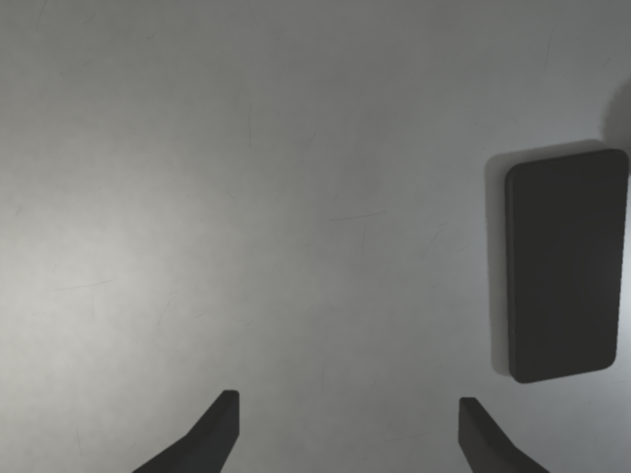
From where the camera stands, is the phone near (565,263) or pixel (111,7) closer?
Pixel (111,7).

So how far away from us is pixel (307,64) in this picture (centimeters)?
~20.9 cm.

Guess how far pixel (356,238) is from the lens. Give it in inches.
~9.3 in.

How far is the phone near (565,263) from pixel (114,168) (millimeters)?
~270 mm.

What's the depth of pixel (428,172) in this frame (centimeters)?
~22.7 cm.

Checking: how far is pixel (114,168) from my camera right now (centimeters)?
~22.0 cm.

